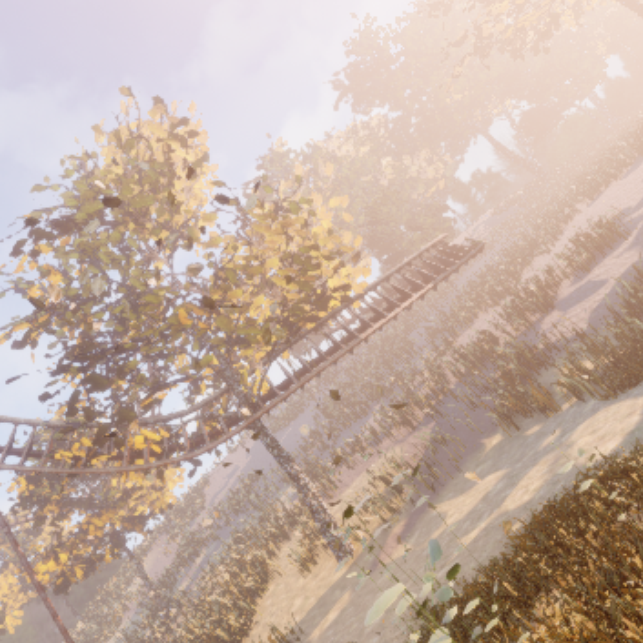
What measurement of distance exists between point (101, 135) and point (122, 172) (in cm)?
200

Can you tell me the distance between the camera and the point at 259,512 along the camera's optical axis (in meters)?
43.1

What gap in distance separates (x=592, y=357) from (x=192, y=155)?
18.3 m

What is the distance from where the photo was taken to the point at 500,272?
43.7 metres

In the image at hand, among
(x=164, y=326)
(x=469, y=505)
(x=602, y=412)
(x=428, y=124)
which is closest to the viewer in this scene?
(x=602, y=412)

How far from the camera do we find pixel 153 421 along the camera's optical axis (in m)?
25.6

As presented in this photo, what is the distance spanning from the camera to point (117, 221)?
75.2ft

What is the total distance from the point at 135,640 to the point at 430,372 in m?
30.1

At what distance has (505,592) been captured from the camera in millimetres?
10329

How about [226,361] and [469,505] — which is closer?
[469,505]

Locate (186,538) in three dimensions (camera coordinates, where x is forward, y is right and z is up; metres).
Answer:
(54.45, -12.67, -19.47)

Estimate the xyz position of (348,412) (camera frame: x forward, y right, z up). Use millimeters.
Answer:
(45160, 1695, -6543)

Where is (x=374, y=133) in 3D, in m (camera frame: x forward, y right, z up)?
(76.72, 6.65, 25.23)

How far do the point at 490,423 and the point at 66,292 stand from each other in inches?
682

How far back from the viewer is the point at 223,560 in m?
39.2

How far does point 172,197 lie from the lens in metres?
9.89

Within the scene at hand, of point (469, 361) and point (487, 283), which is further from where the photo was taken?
point (487, 283)

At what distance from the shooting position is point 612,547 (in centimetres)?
826

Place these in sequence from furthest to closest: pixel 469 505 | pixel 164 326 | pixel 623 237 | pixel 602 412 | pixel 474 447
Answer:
pixel 623 237 > pixel 474 447 > pixel 164 326 > pixel 469 505 > pixel 602 412

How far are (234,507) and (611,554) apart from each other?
1854 inches

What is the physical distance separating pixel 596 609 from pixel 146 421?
2030 centimetres

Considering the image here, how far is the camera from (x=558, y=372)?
22.4 metres
